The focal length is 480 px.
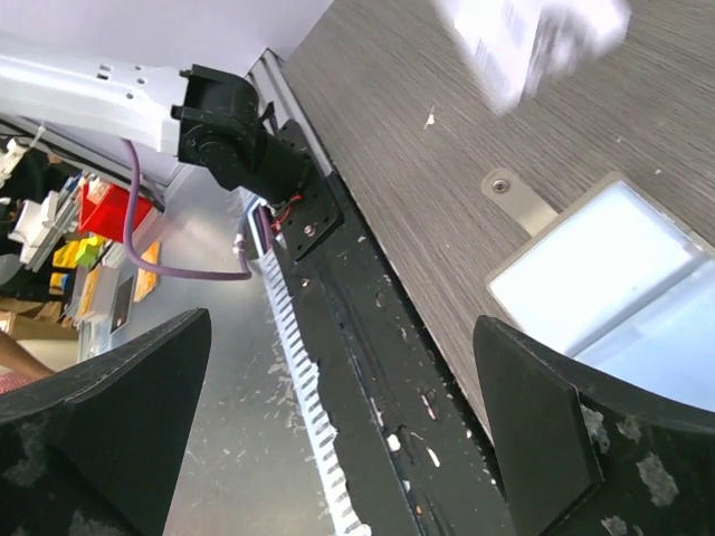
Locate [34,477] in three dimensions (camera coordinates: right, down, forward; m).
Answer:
(-0.046, 0.030, 0.067)

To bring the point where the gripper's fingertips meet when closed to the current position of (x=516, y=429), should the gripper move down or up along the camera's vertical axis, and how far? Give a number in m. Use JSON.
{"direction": "down", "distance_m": 0.020}

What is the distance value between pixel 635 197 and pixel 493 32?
0.223m

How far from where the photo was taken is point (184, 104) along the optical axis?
1.334 ft

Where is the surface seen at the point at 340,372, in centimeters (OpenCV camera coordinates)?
(-1.4, 8.5, 39.1)

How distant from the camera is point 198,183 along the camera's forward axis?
0.723 m

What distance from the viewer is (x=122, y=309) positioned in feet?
2.478

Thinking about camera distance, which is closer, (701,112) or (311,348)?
(701,112)

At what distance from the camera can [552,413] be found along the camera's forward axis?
94mm

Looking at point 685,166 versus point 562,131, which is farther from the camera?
point 562,131

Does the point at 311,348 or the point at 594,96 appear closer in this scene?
the point at 594,96

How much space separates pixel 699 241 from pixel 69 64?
0.452m

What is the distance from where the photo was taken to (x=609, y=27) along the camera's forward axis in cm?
33.7

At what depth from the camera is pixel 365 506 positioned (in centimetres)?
33.1

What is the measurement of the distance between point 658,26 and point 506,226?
15.8 centimetres

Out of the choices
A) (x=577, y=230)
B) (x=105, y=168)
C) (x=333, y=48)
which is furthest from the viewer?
(x=105, y=168)

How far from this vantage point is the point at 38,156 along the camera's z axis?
1.205 meters

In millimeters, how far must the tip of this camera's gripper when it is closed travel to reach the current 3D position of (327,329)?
273

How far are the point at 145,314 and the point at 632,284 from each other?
63.3 centimetres

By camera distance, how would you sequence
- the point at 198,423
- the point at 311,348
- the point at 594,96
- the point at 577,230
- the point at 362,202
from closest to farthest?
the point at 577,230 → the point at 594,96 → the point at 311,348 → the point at 362,202 → the point at 198,423

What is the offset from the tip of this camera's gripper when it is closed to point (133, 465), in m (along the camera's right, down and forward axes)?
(-0.040, 0.023, -0.052)

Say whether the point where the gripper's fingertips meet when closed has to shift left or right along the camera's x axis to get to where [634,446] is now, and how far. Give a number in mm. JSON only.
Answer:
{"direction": "right", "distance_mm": 45}

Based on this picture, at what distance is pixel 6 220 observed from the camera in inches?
48.81

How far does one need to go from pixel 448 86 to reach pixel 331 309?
222mm

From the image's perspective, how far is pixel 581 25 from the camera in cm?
35.3

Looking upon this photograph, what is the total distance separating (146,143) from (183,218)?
316 millimetres

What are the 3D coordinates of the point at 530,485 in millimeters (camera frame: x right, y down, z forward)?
(37, 47, 105)
